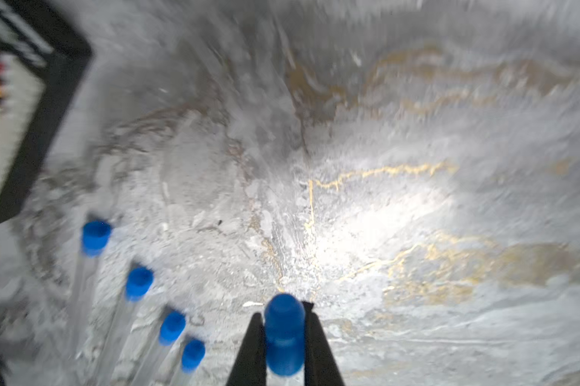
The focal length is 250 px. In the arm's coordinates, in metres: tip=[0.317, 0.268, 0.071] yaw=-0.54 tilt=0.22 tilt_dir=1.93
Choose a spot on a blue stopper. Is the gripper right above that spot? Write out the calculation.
Blue stopper: at (284, 314)
Where the gripper would land: (312, 237)
Gap right in the picture ≈ -0.002 m
Gap up in the picture ≈ 0.014 m, after correcting for the viewing angle (in raw pixels, the point is below the landing spot)
Picture right, in the arm's axes = (cos(yaw), sin(yaw)) = (cos(-0.54), sin(-0.54)) = (0.858, -0.514)
Picture up, in the arm's axes = (-sin(yaw), cos(yaw)) = (0.514, 0.858)
Move = gap right × picture right + gap up × picture up = -0.002 × (0.858, -0.514) + 0.014 × (0.514, 0.858) = (0.005, 0.013) m
New position = tip + move = (0.317, 0.268) + (0.005, 0.013) = (0.322, 0.281) m
Length of the move = √(0.005² + 0.013²) = 0.014 m
Lined up (within 0.02 m)? 0.014 < 0.02, so yes
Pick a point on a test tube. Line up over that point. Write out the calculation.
Test tube: at (138, 284)
Where the gripper would land: (312, 237)
Gap right in the picture ≈ -0.121 m
Gap up in the picture ≈ -0.042 m
Picture right, in the arm's axes = (cos(yaw), sin(yaw)) = (cos(-0.54), sin(-0.54)) = (0.858, -0.514)
Picture up, in the arm's axes = (-sin(yaw), cos(yaw)) = (0.514, 0.858)
Move = gap right × picture right + gap up × picture up = -0.121 × (0.858, -0.514) + (-0.042) × (0.514, 0.858) = (-0.125, 0.026) m
New position = tip + move = (0.317, 0.268) + (-0.125, 0.026) = (0.192, 0.294) m
Length of the move = √((-0.125)² + 0.026²) = 0.128 m
Lined up to begin with (within 0.02 m)? 0.128 ≥ 0.02, so no
